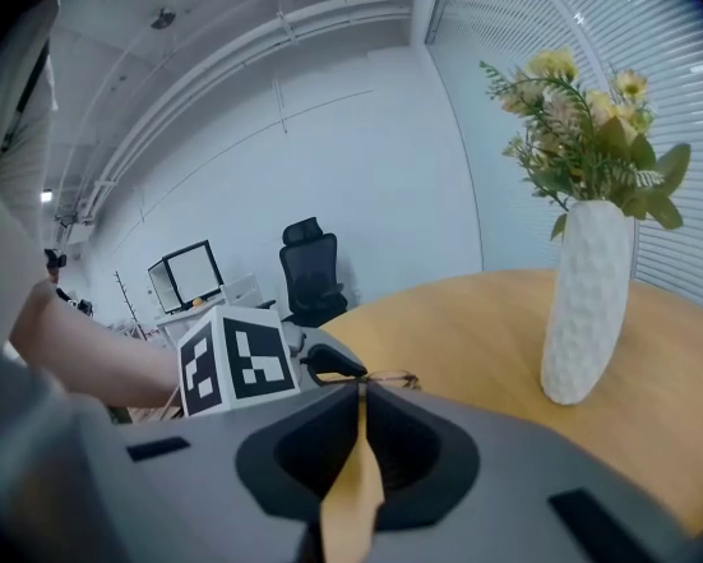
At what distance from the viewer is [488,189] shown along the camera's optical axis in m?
1.019

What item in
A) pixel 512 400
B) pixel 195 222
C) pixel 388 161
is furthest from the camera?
pixel 195 222

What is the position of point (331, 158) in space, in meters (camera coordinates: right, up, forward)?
(-0.185, 1.062, 1.520)

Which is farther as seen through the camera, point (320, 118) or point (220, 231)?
point (220, 231)

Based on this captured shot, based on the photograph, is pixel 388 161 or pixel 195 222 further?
pixel 195 222

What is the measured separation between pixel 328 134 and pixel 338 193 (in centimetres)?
54.4

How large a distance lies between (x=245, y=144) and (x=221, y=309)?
2.202 metres

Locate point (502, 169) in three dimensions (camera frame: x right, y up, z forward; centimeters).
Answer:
(82.7, 63.8, 81.5)

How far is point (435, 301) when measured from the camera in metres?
0.433

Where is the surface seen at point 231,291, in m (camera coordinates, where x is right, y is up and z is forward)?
(-0.873, -0.069, 1.285)

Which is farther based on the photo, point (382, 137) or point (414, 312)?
point (382, 137)

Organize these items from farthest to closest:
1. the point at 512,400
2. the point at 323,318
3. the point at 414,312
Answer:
1. the point at 323,318
2. the point at 414,312
3. the point at 512,400

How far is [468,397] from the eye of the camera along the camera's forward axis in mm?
183

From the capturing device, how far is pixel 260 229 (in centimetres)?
177.3

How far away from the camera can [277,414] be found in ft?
0.223

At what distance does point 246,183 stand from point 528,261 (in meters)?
2.303

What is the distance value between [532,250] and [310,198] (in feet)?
5.461

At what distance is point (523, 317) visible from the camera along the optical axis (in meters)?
0.276

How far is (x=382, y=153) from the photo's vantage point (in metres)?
1.448

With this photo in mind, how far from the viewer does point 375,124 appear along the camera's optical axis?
4.536ft

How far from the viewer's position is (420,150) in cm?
138.1

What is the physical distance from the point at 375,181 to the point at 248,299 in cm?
141.9

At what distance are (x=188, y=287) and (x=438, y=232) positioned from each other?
215.3 centimetres
